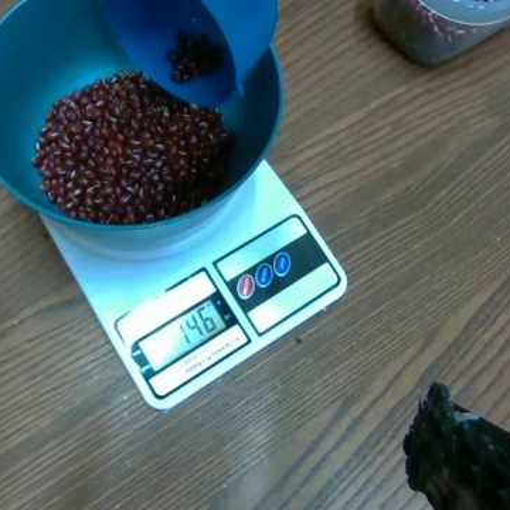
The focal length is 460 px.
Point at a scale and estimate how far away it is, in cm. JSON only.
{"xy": [196, 298], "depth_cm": 29.3}
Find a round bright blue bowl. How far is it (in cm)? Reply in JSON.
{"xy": [51, 50], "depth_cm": 28.6}
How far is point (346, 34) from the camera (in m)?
0.391
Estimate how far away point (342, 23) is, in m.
0.394
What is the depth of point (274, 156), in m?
0.349
